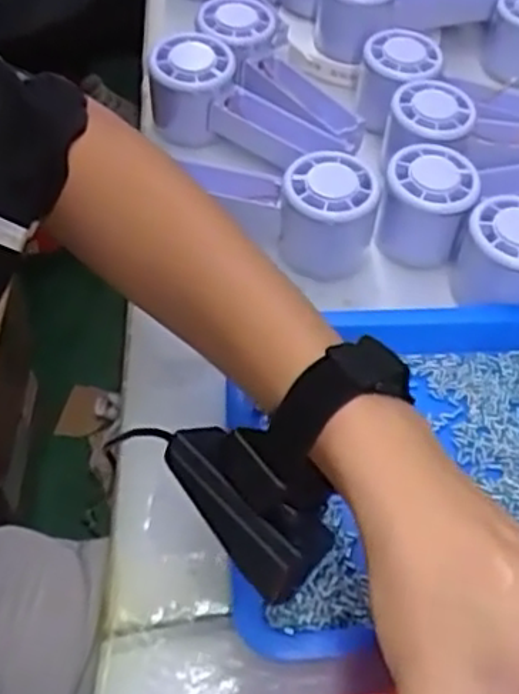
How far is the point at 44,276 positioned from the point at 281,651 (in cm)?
104.2

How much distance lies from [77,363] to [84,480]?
200mm

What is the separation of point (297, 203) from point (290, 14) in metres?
0.241

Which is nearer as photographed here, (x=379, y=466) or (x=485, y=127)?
(x=379, y=466)

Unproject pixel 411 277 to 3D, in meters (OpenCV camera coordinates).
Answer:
(0.096, -0.044, 0.508)

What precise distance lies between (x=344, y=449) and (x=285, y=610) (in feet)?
0.378

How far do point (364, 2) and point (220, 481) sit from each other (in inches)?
15.08

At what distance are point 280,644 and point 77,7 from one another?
0.736m

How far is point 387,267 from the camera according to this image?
51.3cm

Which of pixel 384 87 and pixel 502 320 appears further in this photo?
pixel 384 87

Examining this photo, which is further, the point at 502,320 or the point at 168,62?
the point at 168,62

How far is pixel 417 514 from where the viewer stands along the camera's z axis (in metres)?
0.287

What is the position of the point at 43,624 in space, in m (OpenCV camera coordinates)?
(-0.139, 0.177, 0.586)

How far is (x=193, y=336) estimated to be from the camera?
366 mm

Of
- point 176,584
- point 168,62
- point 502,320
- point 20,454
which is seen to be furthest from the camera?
point 20,454

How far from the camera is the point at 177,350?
0.474 meters

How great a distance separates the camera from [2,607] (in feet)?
1.920

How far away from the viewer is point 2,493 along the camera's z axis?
3.409 ft

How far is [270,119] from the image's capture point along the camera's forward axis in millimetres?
526

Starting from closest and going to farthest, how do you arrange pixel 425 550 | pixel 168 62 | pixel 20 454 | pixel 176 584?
1. pixel 425 550
2. pixel 176 584
3. pixel 168 62
4. pixel 20 454

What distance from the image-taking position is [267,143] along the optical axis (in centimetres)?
52.9

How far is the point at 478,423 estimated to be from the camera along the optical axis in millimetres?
448

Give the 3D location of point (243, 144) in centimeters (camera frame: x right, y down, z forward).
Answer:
(-1.1, -13.8, 54.7)
